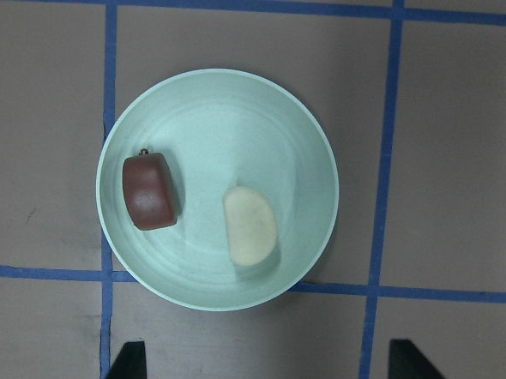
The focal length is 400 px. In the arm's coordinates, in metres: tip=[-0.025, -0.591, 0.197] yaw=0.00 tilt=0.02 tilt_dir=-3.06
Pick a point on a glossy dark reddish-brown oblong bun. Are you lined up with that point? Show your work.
Glossy dark reddish-brown oblong bun: at (148, 189)
Going straight down, the gripper lands at: (253, 258)
Offset right in the image ≈ -0.082 m
Offset up in the image ≈ 0.056 m
Image right, in the arm's axes = (cos(yaw), sin(yaw)) = (cos(0.00), sin(0.00)) = (1.000, 0.000)
Image up, in the arm's axes = (-sin(yaw), cos(yaw)) = (0.000, 1.000)
Move = offset right × image right + offset up × image up = -0.082 × (1.000, 0.000) + 0.056 × (0.000, 1.000) = (-0.082, 0.056) m
Target = tip + move = (-0.025, -0.591) + (-0.082, 0.056) = (-0.107, -0.535) m
Length of the move = √((-0.082)² + 0.056²) = 0.099 m
Lined up (within 0.02 m)? 0.099 ≥ 0.02, so no
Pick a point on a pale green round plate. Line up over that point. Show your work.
Pale green round plate: at (226, 128)
Going straight down, the gripper lands at: (253, 258)
Offset right in the image ≈ -0.022 m
Offset up in the image ≈ 0.106 m
Image right, in the arm's axes = (cos(yaw), sin(yaw)) = (cos(0.00), sin(0.00)) = (1.000, 0.000)
Image up, in the arm's axes = (-sin(yaw), cos(yaw)) = (0.000, 1.000)
Move = offset right × image right + offset up × image up = -0.022 × (1.000, 0.000) + 0.106 × (0.000, 1.000) = (-0.022, 0.106) m
Target = tip + move = (-0.025, -0.591) + (-0.022, 0.106) = (-0.047, -0.485) m
Length of the move = √((-0.022)² + 0.106²) = 0.108 m
Lined up before the move (within 0.02 m)? 0.108 ≥ 0.02, so no
